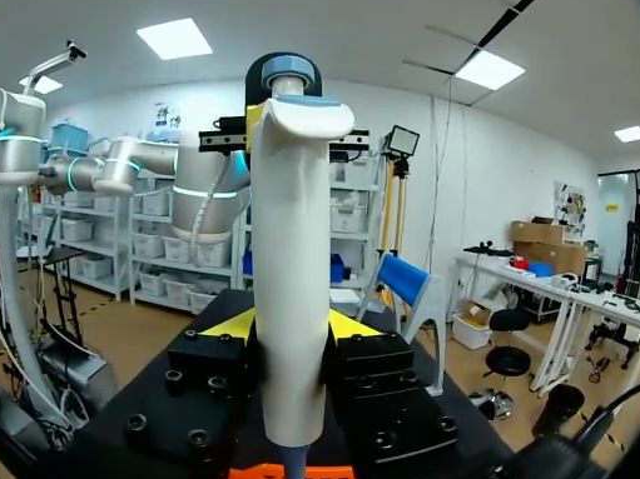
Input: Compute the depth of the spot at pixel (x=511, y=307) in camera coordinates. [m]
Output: 2.46 metres
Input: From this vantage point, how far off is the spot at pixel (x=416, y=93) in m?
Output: 2.66 metres
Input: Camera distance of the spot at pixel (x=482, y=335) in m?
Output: 1.96 metres
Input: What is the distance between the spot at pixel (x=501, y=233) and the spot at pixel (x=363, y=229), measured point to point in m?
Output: 1.99 metres
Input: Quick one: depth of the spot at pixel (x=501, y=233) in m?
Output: 2.89 metres
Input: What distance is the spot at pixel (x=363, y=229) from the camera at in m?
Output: 2.64 metres
